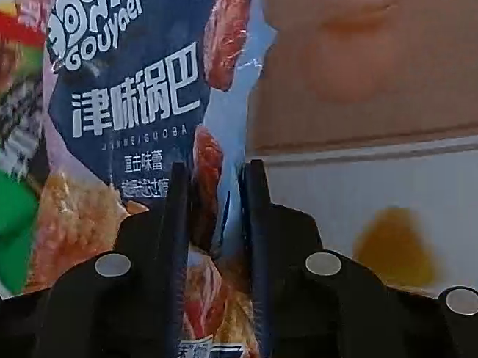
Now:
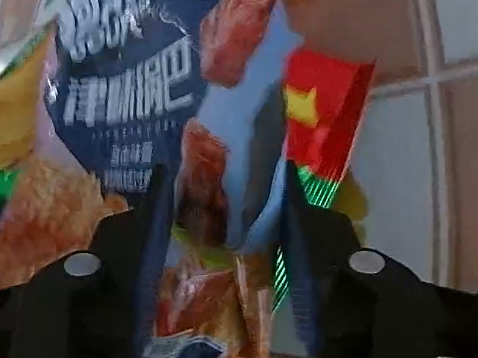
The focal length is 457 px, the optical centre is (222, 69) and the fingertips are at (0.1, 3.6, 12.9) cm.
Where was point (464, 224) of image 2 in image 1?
out of view
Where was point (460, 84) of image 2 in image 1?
out of view
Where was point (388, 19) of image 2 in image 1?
[468, 57]
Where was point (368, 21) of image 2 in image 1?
[446, 58]
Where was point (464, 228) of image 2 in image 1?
out of view
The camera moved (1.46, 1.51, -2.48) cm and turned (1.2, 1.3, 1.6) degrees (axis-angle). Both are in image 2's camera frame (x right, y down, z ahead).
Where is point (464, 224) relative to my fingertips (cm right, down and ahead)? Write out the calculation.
In image 1: out of view, so can't triangulate
Estimated depth ≈ 11.3 cm
Right of the camera ≈ 7.0 cm
Down from the camera ≈ 4.5 cm
Offset = (right, down, depth) - fingertips = (7.0, 4.5, 11.3) - (0.1, 3.6, 12.9) = (6.9, 0.9, -1.6) cm
Between the fingers? no
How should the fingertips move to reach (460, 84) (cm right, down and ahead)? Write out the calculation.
In image 1: out of view, so can't triangulate
Estimated depth ≈ 12.9 cm
Right of the camera ≈ 7.4 cm
Down from the camera ≈ 0.5 cm
Offset = (right, down, depth) - fingertips = (7.4, 0.5, 12.9) - (0.1, 3.6, 12.9) = (7.3, -3.1, 0.0) cm
Between the fingers? no
